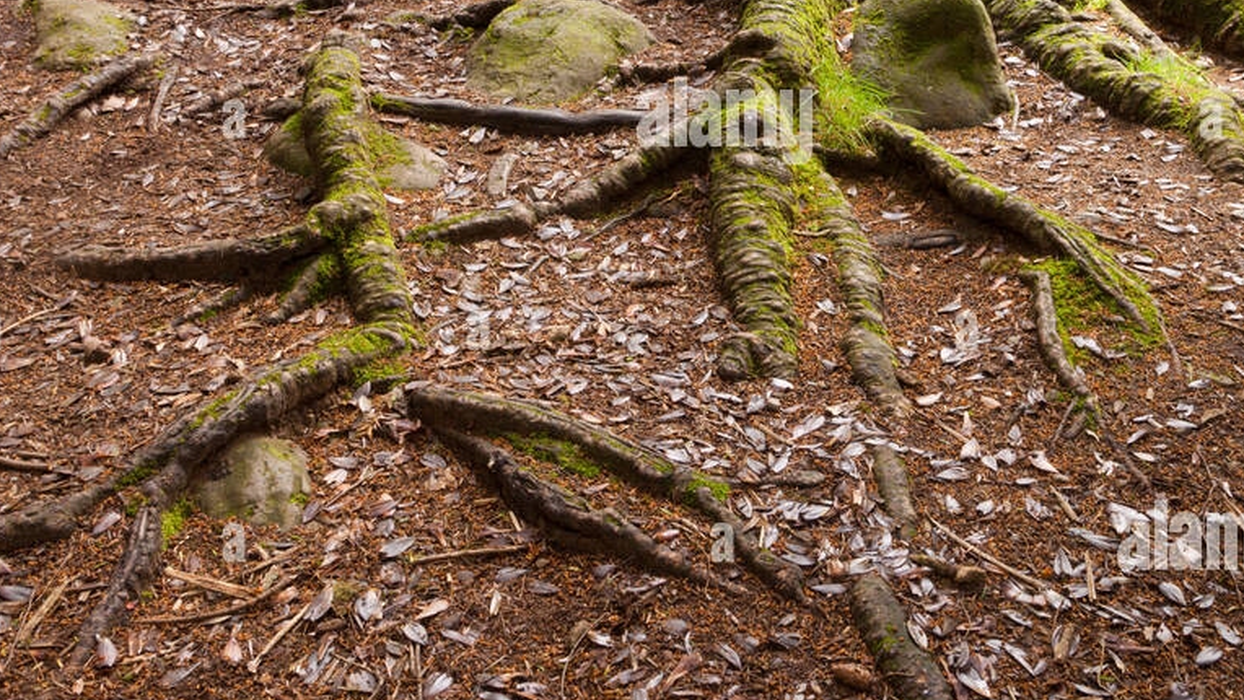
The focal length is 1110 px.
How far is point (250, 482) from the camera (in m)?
2.693
